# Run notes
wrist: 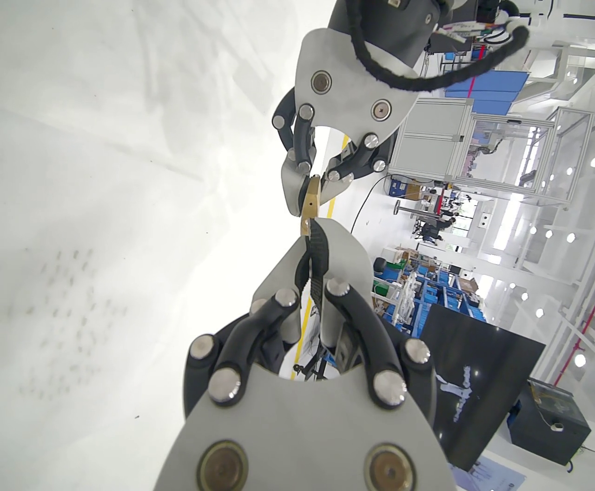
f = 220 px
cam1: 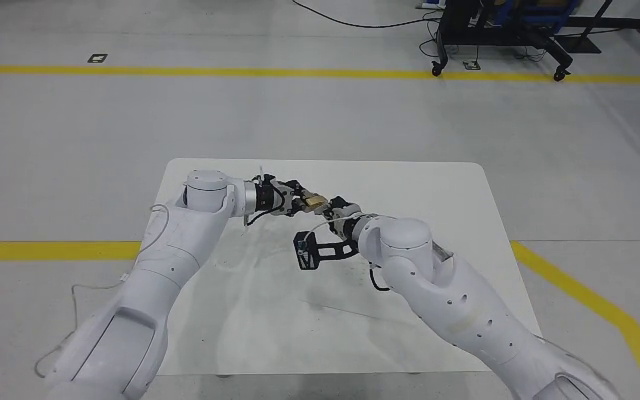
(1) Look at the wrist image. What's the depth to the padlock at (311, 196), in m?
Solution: 0.154
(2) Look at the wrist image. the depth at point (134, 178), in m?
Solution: 0.195
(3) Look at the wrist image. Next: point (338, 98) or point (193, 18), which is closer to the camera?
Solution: point (338, 98)
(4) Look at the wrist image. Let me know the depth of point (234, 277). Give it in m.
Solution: 0.336
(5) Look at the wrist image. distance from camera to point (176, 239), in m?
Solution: 0.244
